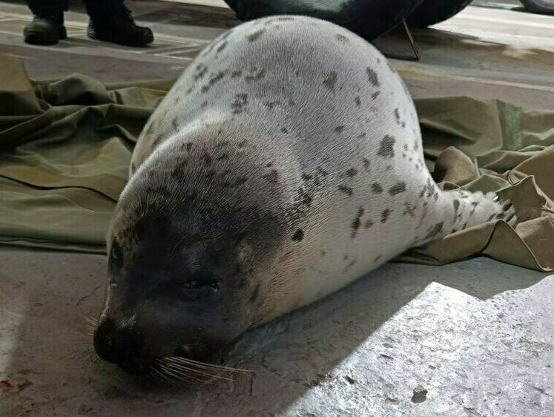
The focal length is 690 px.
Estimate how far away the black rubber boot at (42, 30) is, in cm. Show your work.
Opposite edges: (22, 31), (66, 34)
Real span ≈ 26.7 cm
Span in pixels = √((66 - 22)² + (34 - 31)²) = 44 px
Depth = focal length × real span / span in pixels = 690 × 26.7 / 44 = 418.7 cm
